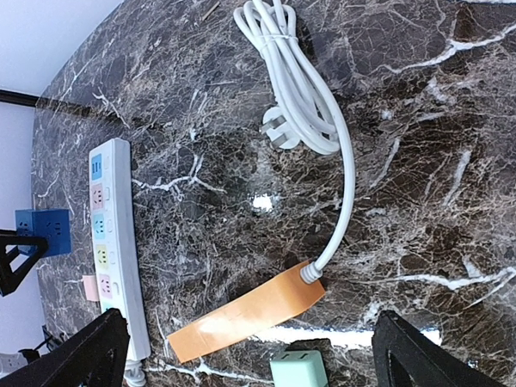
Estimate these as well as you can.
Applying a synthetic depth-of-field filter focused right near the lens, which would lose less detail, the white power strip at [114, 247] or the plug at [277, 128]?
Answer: the plug
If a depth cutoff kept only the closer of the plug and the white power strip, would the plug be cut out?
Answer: no
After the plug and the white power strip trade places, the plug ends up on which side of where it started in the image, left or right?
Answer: left
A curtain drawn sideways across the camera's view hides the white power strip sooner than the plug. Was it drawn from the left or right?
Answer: left
